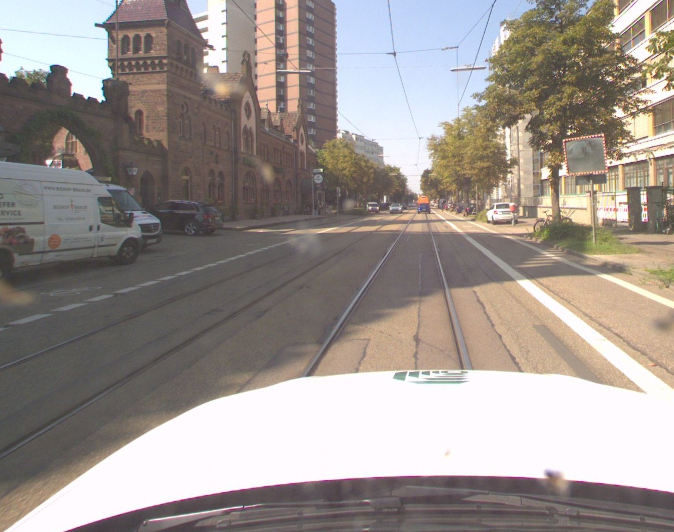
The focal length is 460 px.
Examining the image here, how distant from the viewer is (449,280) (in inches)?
347

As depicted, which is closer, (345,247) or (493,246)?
(493,246)

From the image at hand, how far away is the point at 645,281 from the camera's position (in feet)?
25.3

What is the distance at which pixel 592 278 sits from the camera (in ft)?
27.3

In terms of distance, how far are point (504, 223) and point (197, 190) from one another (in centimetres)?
2051

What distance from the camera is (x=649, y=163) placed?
3281 cm

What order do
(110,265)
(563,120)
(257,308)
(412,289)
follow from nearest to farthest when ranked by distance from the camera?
(257,308), (412,289), (110,265), (563,120)

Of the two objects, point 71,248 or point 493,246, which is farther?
point 493,246

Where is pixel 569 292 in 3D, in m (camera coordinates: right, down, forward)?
(3.78, 0.47, 7.04)

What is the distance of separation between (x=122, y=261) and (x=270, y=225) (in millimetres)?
19261

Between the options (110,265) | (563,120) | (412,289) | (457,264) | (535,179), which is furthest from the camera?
(535,179)

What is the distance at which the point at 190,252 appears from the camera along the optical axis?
17.2m

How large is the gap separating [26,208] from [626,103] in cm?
1861

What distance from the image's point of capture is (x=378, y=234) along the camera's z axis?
2202cm

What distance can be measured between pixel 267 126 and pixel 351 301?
4020cm

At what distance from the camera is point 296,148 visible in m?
53.0

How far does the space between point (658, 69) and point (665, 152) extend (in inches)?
1210

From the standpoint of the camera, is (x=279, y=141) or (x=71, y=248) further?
(x=279, y=141)

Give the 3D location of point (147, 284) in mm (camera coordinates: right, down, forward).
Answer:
(-3659, 289, 10274)

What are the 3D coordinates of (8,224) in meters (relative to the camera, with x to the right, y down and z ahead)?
(-6.54, -0.95, 10.83)

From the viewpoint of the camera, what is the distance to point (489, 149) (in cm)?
3408

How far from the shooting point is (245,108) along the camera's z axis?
3913cm

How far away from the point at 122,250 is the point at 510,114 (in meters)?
13.2
